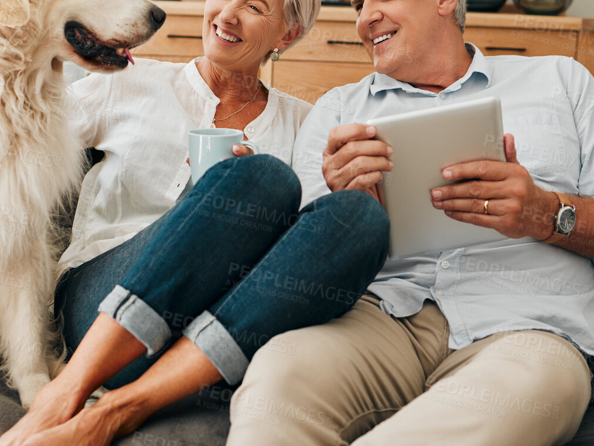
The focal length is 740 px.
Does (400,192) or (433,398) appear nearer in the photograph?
(433,398)

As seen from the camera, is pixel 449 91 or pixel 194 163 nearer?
pixel 194 163

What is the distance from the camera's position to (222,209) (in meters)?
1.17

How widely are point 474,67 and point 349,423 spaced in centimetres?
84

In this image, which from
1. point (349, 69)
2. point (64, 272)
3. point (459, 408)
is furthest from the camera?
point (349, 69)

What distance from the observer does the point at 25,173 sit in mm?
1281

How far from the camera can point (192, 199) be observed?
1.20m

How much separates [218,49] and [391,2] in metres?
0.40

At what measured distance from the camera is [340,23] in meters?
3.30

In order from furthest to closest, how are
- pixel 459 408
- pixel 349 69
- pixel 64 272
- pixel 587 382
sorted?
pixel 349 69 → pixel 64 272 → pixel 587 382 → pixel 459 408

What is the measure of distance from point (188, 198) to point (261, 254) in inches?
6.1

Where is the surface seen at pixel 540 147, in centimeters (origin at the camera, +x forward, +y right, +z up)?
(147, 47, 15)

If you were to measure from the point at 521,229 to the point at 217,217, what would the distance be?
52cm

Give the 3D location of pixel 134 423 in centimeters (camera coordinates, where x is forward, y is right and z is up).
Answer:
(112, -25, -31)

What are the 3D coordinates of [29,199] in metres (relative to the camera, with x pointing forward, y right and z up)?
(1.29, -0.48, 0.04)

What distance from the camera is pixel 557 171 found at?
57.2 inches

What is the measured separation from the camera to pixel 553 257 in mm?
1378

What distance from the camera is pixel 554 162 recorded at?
1.46 m

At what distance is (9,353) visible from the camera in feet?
4.43

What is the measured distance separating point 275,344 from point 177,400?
195 millimetres

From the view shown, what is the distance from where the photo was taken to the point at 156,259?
3.78ft

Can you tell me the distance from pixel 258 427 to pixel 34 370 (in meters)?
0.53

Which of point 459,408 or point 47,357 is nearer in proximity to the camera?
point 459,408
